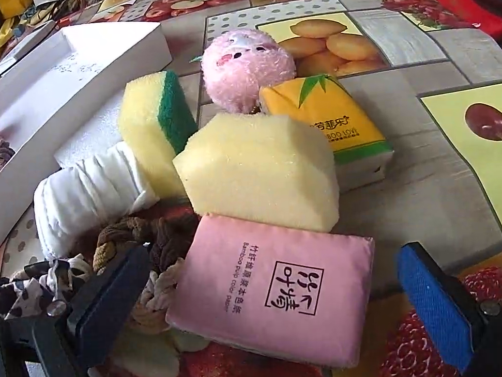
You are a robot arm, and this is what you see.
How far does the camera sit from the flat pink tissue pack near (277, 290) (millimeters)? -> I'd estimate 97 mm.
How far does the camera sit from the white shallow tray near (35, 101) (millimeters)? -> I'd estimate 277 mm.
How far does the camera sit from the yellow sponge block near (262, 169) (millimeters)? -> I'd estimate 98 mm.
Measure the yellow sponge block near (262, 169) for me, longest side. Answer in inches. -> Roughly 2.4 in.
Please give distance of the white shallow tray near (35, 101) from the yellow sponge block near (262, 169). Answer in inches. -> approx 13.7 in
